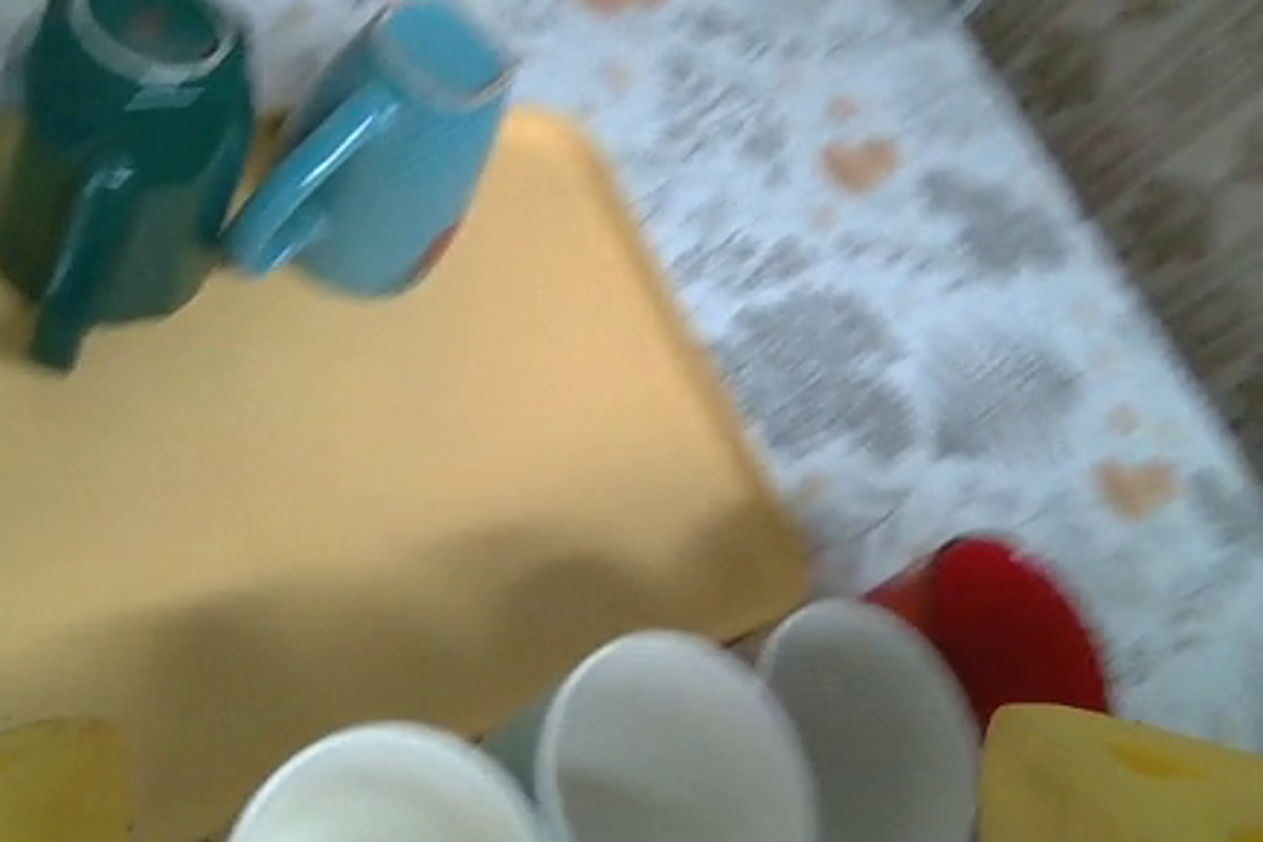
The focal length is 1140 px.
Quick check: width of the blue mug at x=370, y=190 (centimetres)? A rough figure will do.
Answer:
7
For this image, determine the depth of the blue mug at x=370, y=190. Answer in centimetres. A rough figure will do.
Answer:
41
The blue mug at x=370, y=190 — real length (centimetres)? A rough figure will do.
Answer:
12
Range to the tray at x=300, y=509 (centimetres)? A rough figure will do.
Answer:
40
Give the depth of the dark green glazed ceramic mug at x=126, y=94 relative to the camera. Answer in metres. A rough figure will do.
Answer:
0.32
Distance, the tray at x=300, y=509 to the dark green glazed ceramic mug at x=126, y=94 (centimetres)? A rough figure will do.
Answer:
15
